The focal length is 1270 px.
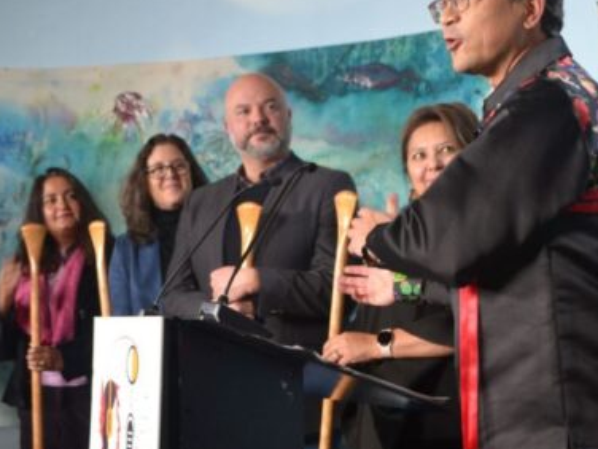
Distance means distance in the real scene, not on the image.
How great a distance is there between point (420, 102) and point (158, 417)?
2735 mm

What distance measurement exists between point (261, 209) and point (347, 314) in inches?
17.3

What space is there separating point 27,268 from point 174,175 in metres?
0.64

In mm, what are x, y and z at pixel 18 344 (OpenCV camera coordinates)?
(-968, 414, 4347)

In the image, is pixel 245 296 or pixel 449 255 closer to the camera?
pixel 449 255

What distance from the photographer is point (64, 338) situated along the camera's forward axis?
4.17 meters

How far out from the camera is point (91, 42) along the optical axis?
506 centimetres

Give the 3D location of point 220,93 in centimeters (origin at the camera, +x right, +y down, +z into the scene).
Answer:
(-30, -49, 477)

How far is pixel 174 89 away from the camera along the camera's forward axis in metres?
4.85

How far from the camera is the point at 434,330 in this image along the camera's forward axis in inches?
104

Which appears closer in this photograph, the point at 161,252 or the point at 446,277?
the point at 446,277

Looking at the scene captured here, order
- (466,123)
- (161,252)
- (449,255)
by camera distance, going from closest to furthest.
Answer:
(449,255), (466,123), (161,252)

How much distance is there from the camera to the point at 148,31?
4.96 m

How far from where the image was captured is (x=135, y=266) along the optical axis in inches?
162

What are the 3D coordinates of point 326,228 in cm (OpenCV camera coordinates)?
(7, 1, 341)

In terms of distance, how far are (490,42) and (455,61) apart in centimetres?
7

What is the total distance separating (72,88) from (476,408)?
11.3ft

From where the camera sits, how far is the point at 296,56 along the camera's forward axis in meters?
4.60

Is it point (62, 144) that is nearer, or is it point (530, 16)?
point (530, 16)

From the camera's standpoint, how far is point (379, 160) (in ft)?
14.4

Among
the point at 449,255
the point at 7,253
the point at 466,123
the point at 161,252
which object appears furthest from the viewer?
the point at 7,253

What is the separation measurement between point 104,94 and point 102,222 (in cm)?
103

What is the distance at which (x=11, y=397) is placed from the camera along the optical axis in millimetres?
4454
